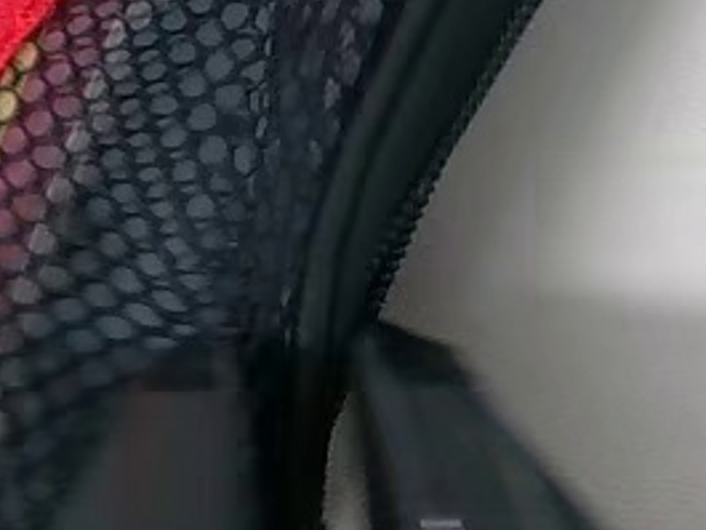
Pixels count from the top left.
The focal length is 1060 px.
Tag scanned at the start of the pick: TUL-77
distance from camera to the spot at pixel (606, 203)?
roughly 12.9 centimetres
Range to the spot at pixel (371, 121)?
roughly 9.5 centimetres
I'm wondering how far the black-and-red fabric case located at (11, 105) is from the spot at pixel (209, 241).
roughly 2.8 centimetres
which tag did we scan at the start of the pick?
TUL-77
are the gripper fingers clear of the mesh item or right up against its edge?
right up against its edge
How far back from the lens is the black-and-red fabric case located at (11, 105)?
roughly 10.7 centimetres
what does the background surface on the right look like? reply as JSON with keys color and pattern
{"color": "light grey", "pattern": "plain"}
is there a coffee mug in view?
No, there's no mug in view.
